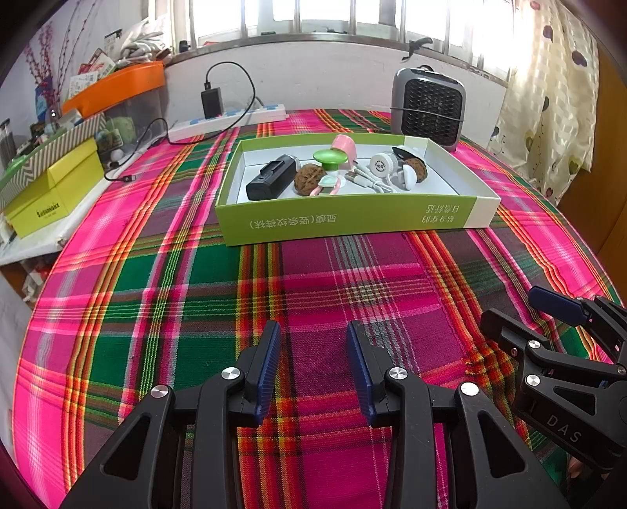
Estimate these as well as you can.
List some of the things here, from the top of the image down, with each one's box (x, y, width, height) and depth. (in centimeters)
1. black power adapter: [201, 81, 22, 38], 36.9 cm
2. white power strip: [169, 105, 118, 37], 38.4 cm
3. green cardboard box: [216, 133, 284, 113], 15.8 cm
4. black plastic device: [246, 155, 53, 46], 20.0 cm
5. white cable: [354, 161, 43, 32], 22.1 cm
6. white cable: [346, 174, 39, 19], 22.6 cm

